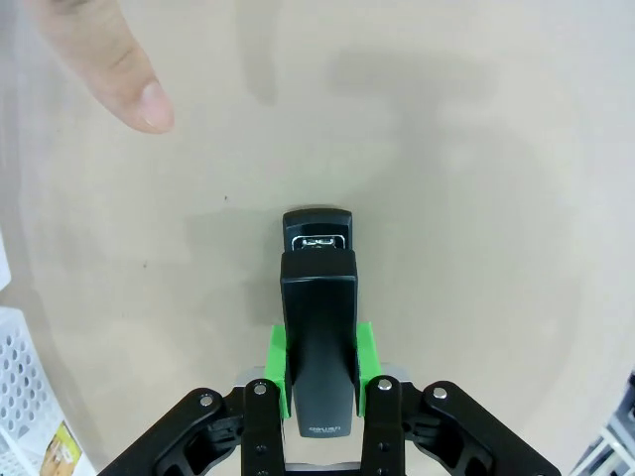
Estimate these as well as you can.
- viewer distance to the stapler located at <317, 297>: 11.7 cm
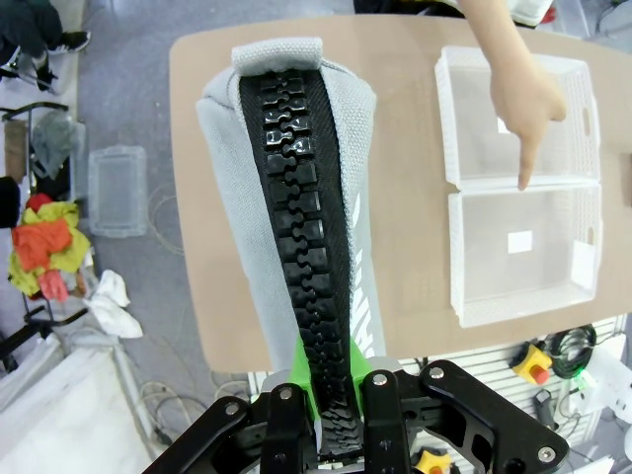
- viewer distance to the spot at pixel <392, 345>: 61.1 cm
